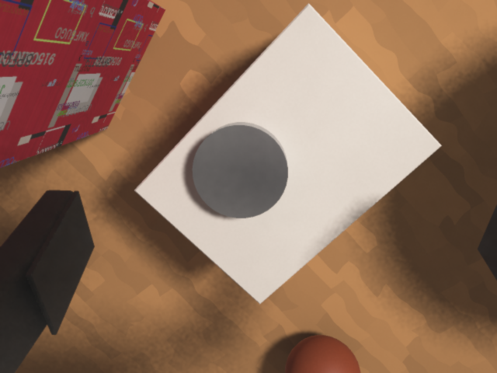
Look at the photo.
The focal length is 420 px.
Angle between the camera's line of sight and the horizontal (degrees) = 74
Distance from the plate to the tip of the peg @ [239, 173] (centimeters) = 0.8
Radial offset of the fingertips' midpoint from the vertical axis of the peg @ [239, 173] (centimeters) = 1.6
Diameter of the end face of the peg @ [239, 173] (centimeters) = 3.3
